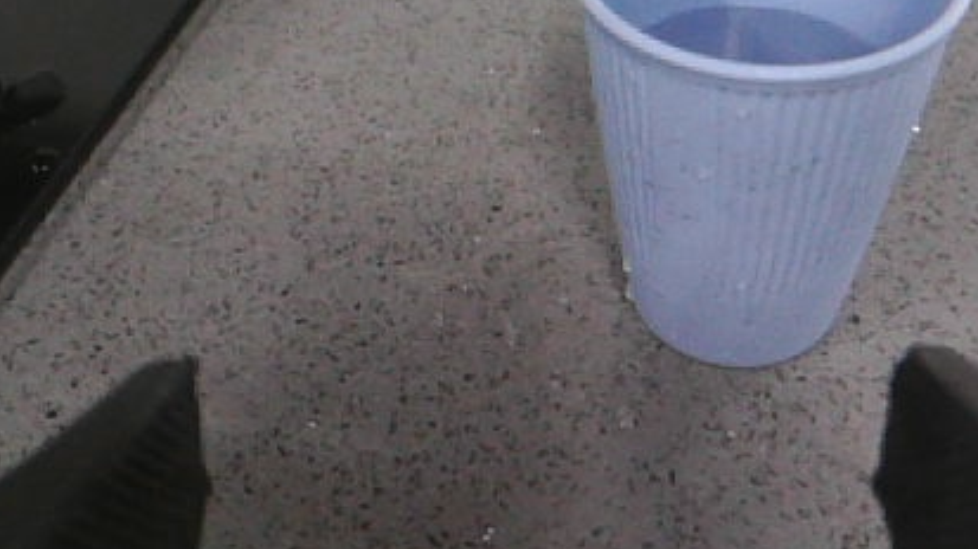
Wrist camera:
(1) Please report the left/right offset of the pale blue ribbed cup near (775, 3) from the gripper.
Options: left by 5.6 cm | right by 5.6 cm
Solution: right by 5.6 cm
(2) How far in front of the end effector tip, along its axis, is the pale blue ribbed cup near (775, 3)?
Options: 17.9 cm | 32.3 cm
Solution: 17.9 cm
